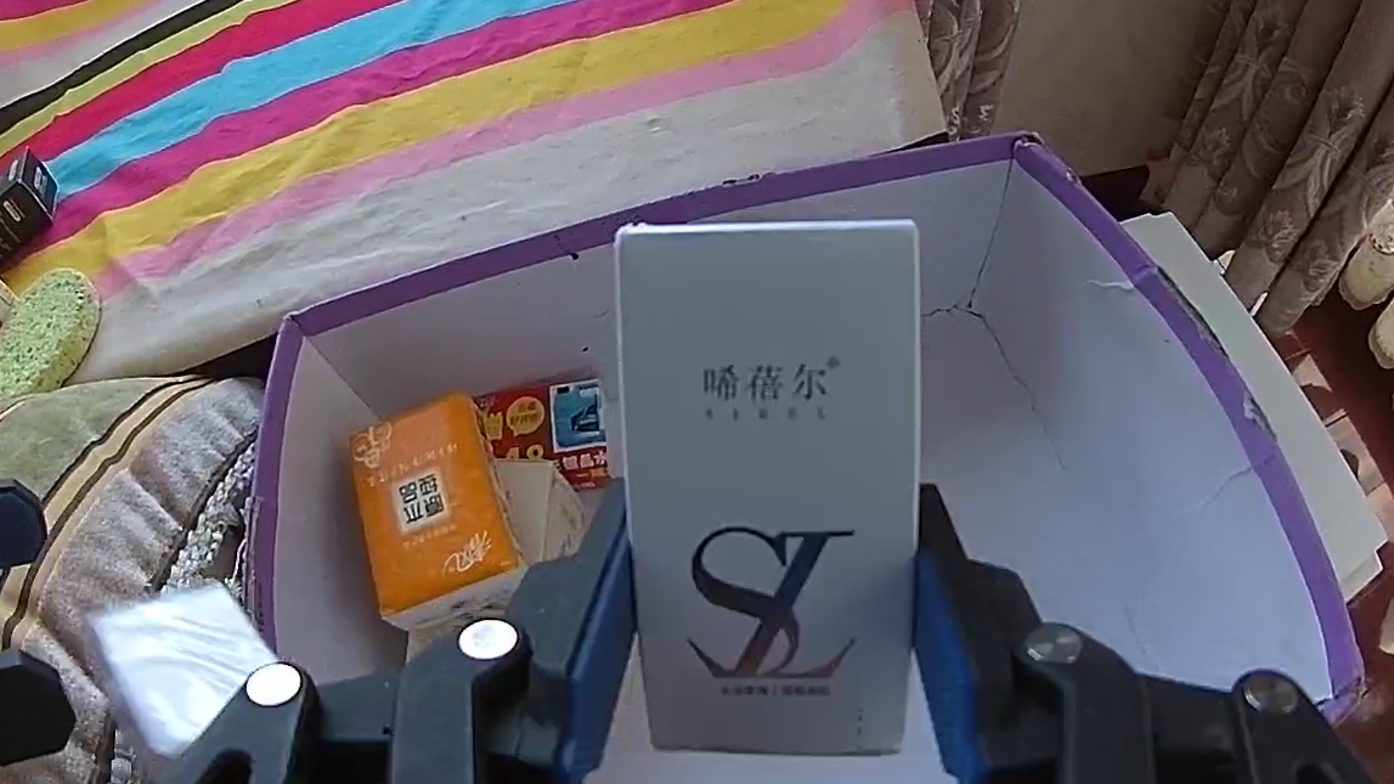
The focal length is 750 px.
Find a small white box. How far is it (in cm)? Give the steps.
Location: (767, 345)
Opposite edges: (627, 491), (918, 486)
Span in the image = sqrt((918 - 627)^2 + (491 - 486)^2) = 291 px
Real span: about 4.0 cm
Depth = focal length * real span / span in the image = 750 * 4.0 / 291 = 10.3 cm
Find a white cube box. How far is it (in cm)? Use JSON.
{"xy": [1099, 450], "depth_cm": 28.7}
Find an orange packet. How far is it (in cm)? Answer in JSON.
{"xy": [444, 554], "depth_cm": 21.6}
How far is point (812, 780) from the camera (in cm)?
23.9
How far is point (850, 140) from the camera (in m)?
0.29
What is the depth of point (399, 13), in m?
0.37
